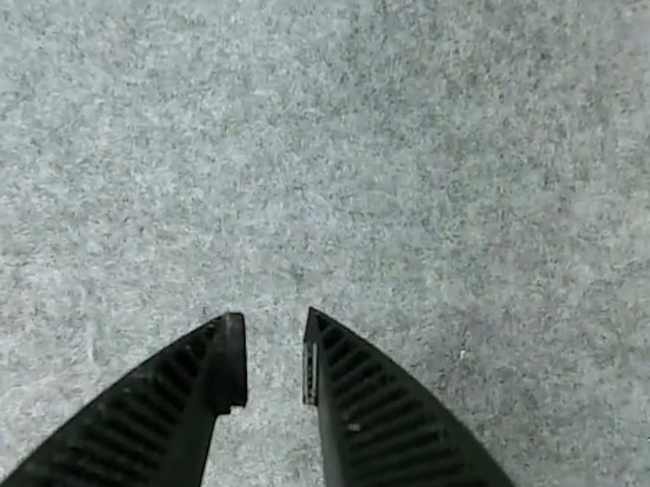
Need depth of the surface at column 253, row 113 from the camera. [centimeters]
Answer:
~21.1 cm
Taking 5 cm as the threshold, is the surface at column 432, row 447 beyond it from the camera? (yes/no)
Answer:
Yes
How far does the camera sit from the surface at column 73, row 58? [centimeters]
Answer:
~20.2 cm
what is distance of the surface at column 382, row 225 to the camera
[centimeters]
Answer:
~22.1 cm
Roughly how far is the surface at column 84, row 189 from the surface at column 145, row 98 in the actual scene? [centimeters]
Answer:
~3.7 cm
